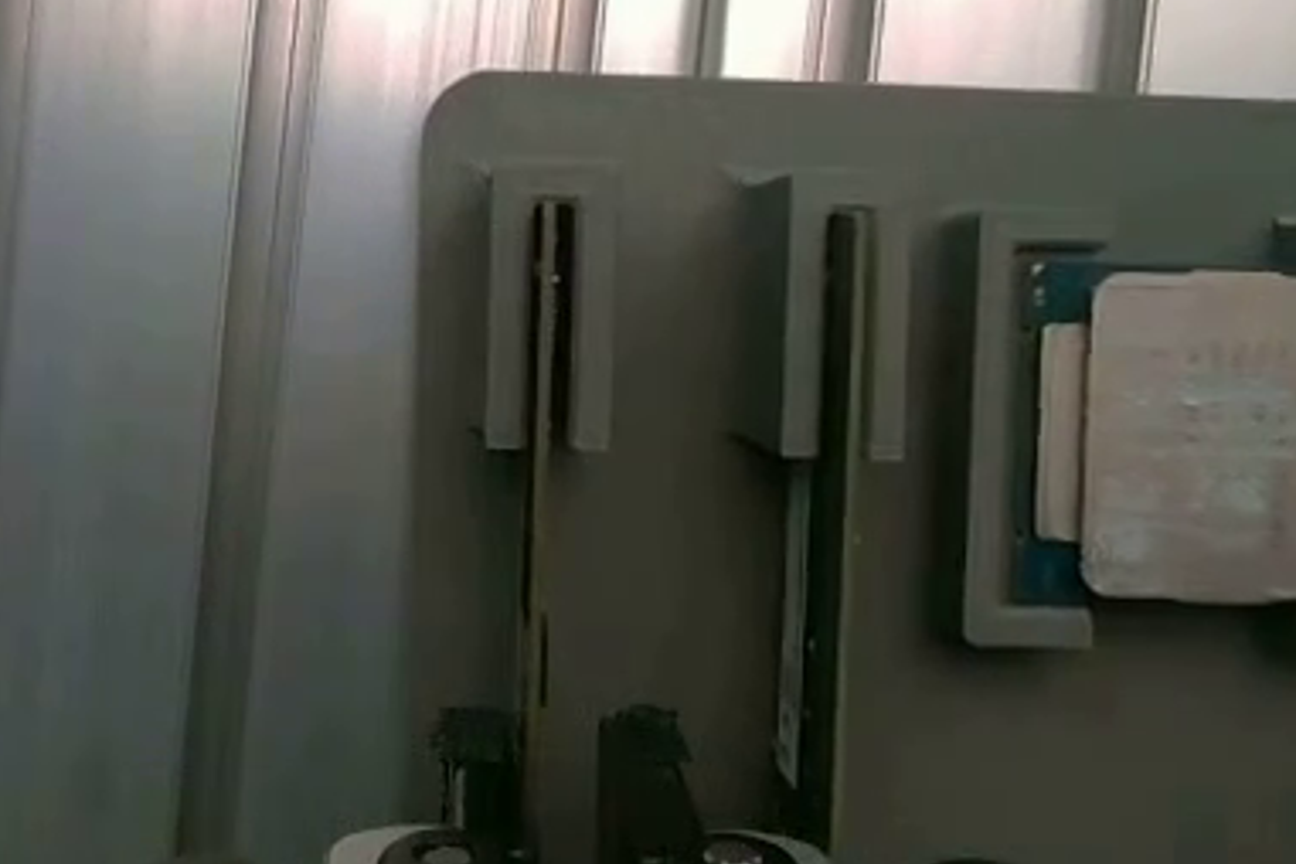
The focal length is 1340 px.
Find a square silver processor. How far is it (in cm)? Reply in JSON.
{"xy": [1239, 399], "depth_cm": 17.3}
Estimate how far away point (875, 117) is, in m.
0.187
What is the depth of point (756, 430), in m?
0.176
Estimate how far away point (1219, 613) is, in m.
0.187
